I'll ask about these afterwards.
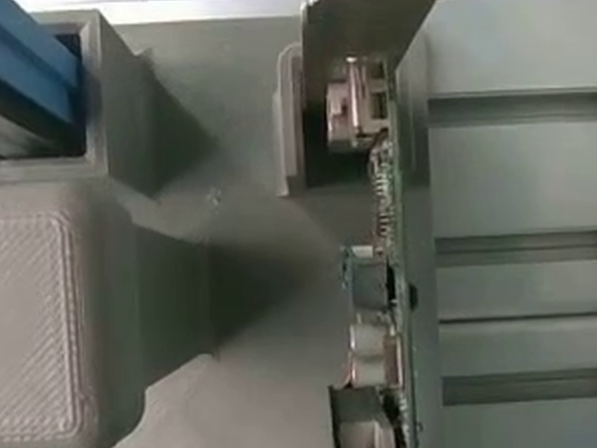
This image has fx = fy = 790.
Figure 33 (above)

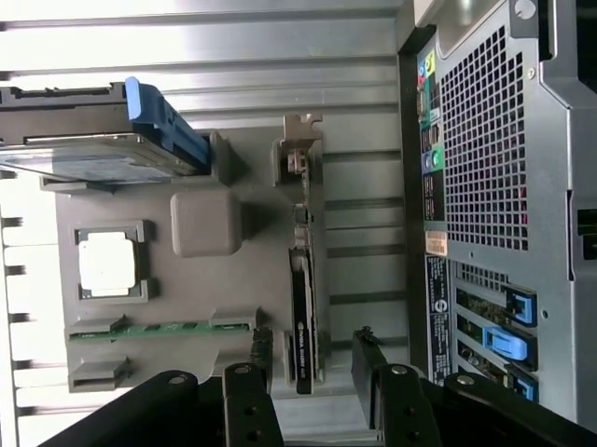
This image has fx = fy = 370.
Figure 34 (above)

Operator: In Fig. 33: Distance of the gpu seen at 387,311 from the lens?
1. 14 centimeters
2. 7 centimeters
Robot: 1. 14 centimeters
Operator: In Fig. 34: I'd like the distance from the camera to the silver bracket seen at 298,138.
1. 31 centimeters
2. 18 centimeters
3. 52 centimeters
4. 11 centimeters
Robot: 2. 18 centimeters
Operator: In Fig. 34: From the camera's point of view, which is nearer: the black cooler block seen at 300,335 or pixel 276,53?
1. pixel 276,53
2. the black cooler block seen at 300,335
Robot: 2. the black cooler block seen at 300,335
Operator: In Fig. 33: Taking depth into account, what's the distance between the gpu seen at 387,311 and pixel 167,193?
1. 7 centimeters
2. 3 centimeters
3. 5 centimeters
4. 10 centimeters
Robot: 4. 10 centimeters
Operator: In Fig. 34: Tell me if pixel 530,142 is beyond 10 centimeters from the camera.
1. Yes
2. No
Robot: 1. Yes
